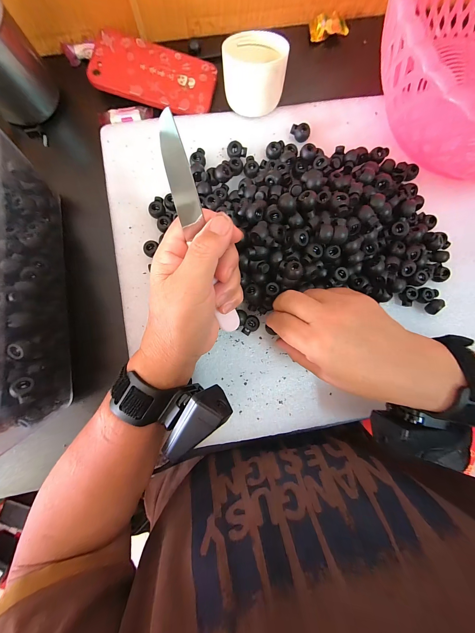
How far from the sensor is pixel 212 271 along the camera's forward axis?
159 mm

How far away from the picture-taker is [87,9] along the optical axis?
0.250m

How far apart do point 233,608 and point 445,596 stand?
13.6 cm

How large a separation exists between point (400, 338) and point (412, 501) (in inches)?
5.31

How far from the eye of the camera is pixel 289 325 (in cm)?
19.9

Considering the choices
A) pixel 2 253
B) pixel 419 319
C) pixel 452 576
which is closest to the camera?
pixel 452 576

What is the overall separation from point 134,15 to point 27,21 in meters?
0.115

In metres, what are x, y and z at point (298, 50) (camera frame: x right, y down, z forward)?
(0.081, -0.354, 0.303)

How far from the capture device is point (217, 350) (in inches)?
9.93

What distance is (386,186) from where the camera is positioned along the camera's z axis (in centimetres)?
23.4

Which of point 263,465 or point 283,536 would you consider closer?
point 283,536

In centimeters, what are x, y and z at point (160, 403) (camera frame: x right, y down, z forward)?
(-6.5, 7.4, 19.2)

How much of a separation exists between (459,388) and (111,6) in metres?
0.499

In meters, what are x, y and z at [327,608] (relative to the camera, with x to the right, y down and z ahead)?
(0.060, 0.193, 0.150)

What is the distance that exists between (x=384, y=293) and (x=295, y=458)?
0.636 feet

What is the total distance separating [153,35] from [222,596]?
55.1cm

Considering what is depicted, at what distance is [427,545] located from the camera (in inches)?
6.53

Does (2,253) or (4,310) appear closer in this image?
(4,310)

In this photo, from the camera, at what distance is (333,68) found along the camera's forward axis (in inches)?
12.45

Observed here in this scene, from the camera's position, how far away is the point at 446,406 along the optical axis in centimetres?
16.6

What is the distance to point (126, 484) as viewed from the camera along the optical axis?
196 millimetres

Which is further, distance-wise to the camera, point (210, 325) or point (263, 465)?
point (263, 465)

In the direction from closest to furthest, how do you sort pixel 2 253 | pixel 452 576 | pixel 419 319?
pixel 452 576
pixel 2 253
pixel 419 319
